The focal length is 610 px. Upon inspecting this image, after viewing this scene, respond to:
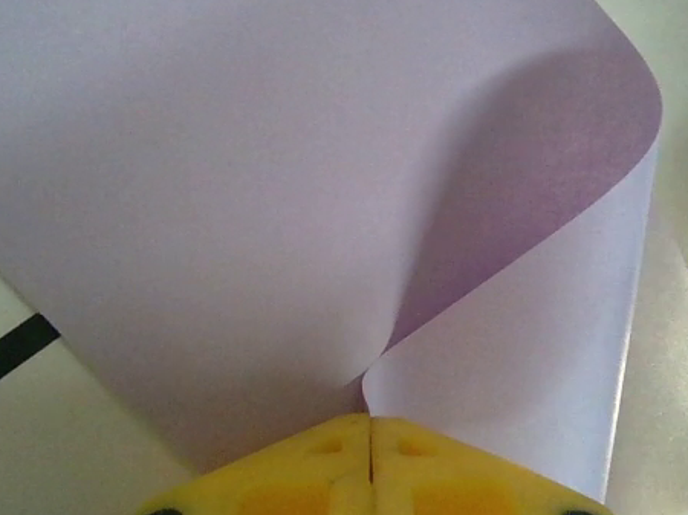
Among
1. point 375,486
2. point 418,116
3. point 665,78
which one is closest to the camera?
point 375,486

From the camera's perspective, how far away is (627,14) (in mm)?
118

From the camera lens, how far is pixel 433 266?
0.100 meters

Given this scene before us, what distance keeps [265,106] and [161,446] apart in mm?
49

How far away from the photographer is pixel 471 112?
0.102 m

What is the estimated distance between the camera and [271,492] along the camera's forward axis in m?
0.073

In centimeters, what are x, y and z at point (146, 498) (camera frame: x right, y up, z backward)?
(-2.6, -3.2, -8.2)

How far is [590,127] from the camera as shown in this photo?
11.6cm

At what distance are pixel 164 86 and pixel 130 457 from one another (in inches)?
1.93

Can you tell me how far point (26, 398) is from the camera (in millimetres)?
74

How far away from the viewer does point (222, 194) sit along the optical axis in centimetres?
8.3

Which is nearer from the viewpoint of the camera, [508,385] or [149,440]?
[149,440]

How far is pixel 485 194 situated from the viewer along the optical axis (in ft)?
0.343

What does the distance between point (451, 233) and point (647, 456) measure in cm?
7.3

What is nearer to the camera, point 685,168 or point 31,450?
point 31,450

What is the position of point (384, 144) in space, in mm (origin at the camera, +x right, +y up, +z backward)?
(6, 18, -95)

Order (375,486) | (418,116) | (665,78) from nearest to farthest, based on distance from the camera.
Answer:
(375,486), (418,116), (665,78)

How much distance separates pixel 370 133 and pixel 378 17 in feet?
0.060

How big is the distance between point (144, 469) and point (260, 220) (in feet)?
0.120

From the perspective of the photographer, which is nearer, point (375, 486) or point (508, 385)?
point (375, 486)

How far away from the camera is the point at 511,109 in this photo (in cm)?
10.6

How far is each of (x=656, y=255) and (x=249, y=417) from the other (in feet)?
0.303

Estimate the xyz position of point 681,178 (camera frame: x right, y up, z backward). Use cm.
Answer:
(7.4, 1.7, -13.0)
